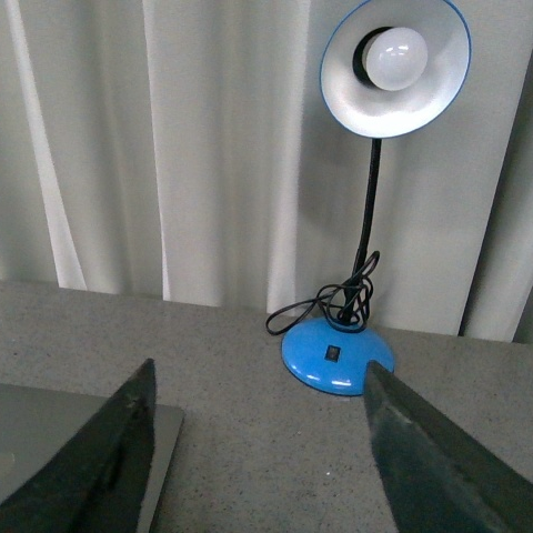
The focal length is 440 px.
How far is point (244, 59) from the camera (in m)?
0.523
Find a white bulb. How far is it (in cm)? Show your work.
Pixel: (396, 58)
Opposite edges: (364, 59), (426, 59)
Size in the image = 426 − 364 = 62 px
Actual size ≈ 4.8 cm
Distance = focal length × actual size / size in the image = 440 × 4.8 / 62 = 34.1 cm
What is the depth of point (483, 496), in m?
0.063
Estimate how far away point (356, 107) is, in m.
0.392
